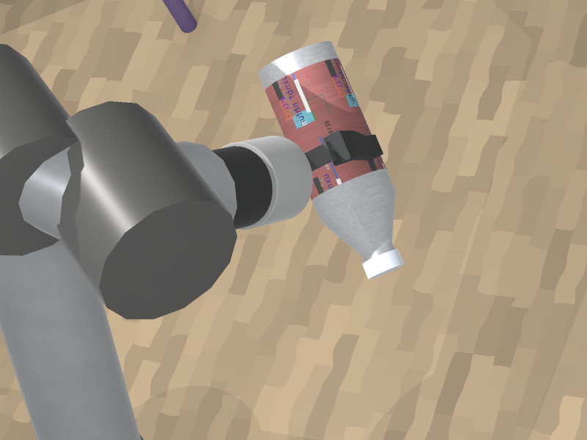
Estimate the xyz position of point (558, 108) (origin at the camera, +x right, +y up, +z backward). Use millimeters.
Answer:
(382, 160, -3332)

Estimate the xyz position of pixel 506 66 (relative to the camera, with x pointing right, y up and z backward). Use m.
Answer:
(0.314, 0.226, -3.405)

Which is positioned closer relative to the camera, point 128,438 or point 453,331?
point 128,438

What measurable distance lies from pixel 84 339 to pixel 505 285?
155.4 cm

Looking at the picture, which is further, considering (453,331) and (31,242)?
(453,331)

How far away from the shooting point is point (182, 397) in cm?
328.9

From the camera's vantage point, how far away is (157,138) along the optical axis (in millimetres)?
1561

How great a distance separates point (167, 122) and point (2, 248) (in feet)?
6.549

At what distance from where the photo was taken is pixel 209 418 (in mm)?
3254

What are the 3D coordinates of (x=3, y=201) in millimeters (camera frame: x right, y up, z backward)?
(-195, 13, -1554)

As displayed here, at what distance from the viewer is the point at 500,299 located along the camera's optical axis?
10.480 feet

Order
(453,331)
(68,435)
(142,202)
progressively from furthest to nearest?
1. (453,331)
2. (68,435)
3. (142,202)

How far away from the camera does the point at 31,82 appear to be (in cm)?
159.0

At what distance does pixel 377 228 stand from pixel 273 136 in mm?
122

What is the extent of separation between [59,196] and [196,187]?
0.094 m

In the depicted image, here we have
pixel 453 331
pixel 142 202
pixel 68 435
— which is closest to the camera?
pixel 142 202

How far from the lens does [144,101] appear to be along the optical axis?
3611mm

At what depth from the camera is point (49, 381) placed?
1.737m

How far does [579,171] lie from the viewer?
10.701ft

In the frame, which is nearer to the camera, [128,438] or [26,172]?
[26,172]

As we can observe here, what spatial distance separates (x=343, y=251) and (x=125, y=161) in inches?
71.16

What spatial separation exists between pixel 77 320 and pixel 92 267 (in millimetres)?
184

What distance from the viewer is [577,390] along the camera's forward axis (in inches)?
121.15
